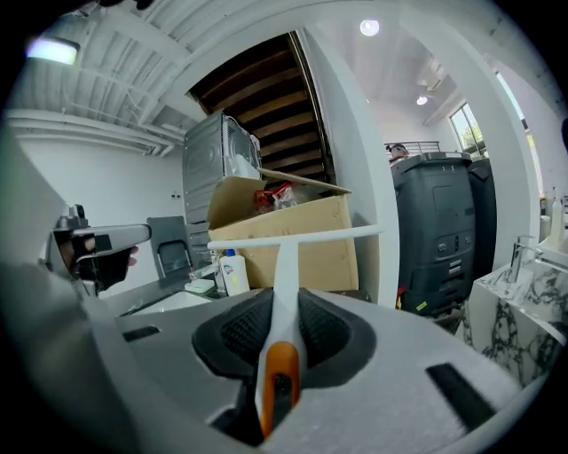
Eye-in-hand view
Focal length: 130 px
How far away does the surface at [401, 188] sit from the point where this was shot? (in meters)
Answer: Close to 0.595 m.
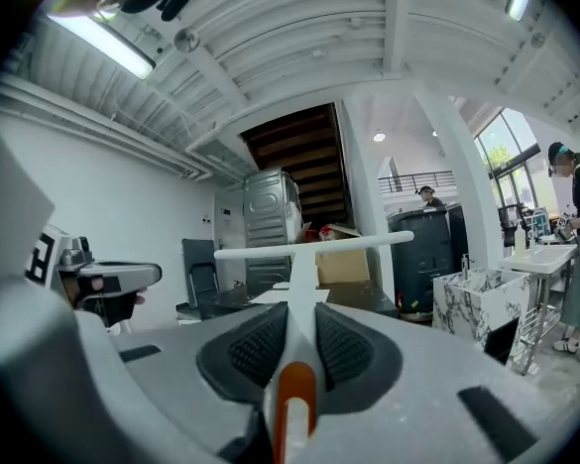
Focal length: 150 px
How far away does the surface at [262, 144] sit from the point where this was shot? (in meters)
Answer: Close to 2.054 m.
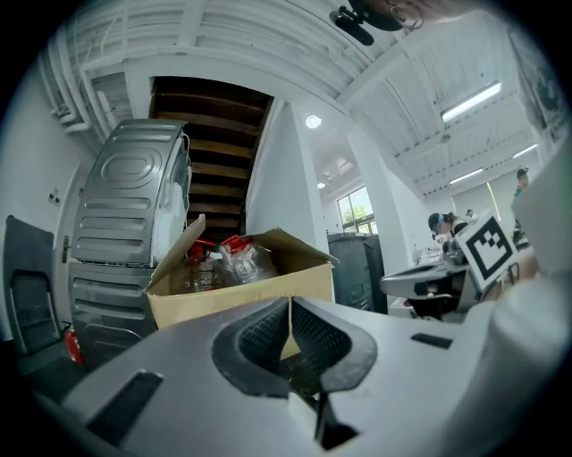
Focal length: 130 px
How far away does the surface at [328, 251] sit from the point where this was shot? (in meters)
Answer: Close to 0.778 m.
